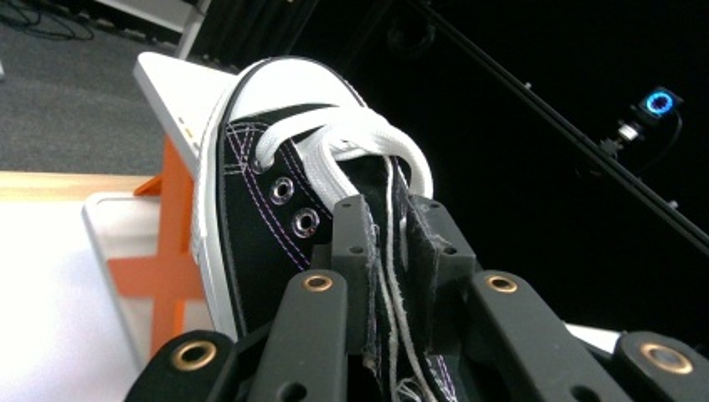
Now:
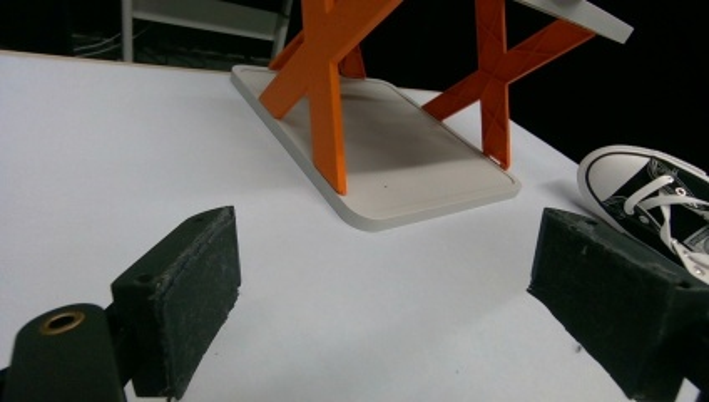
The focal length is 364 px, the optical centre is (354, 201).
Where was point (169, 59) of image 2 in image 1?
[43, 17]
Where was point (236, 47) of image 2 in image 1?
[139, 24]
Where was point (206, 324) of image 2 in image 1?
on the gripper
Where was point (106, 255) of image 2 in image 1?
out of view
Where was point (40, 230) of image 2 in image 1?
out of view
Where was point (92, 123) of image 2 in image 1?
out of view
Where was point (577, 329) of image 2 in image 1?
on the gripper
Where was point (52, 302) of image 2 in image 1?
out of view
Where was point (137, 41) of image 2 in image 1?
out of view
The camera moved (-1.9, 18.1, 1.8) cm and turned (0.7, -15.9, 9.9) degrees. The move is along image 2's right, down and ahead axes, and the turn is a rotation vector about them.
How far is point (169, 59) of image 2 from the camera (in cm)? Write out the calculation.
Match in image 1: (43, 17)
Lens distortion: small
Corrected for the turn = (43, 17) rotated by (-0.7, 15.9, -9.9) degrees = (168, 92)
Shift in y = 92 - 59 = 33 px
Pixels from centre = 92 - 201 = -109 px
Depth = (focal length × move down - pixels from centre × move ahead) / shift = (364 × 18.1 - (-109) × 1.8) / 33 = (6588.4 - (-196.2)) / 33 = 6784.6 / 33 = 205.6 cm
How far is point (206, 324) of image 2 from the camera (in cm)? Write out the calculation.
Match in image 1: it moves with the camera, so can't triangulate
Depth by eye ≈ 8.2 cm
